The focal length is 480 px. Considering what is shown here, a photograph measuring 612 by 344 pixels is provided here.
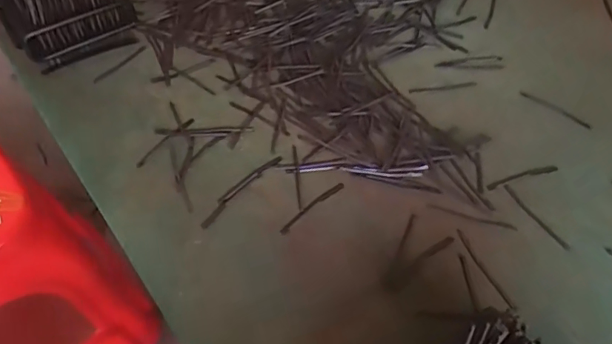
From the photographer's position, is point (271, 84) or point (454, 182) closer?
point (454, 182)

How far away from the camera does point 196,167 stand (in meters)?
0.58

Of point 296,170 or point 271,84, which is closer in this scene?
point 296,170

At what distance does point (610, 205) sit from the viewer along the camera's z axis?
551mm

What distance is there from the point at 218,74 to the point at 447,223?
0.38m

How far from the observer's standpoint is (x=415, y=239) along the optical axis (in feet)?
1.71

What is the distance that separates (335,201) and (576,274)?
10.46 inches

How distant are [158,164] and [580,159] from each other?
519 millimetres

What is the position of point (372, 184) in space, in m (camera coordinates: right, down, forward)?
(0.078, 0.014, 0.564)

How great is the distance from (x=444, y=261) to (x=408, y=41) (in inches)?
14.25

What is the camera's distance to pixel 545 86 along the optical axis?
66.9 cm

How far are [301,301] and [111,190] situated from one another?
26.8 centimetres

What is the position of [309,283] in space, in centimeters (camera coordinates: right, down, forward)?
(0.3, 11.6, 49.6)

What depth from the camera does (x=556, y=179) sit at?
0.57 m

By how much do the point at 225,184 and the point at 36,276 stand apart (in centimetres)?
43.0

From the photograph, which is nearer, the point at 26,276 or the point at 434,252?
the point at 434,252

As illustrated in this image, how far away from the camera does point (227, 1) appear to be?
0.80 m

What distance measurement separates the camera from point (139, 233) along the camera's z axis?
520 mm

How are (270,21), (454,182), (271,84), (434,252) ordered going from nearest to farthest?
(434,252) < (454,182) < (271,84) < (270,21)

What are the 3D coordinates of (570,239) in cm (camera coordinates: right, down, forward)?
(29.1, 7.4, 52.4)

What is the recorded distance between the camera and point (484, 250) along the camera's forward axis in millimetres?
516

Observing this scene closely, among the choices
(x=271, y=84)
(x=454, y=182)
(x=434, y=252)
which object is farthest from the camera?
(x=271, y=84)

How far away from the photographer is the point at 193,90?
674 millimetres
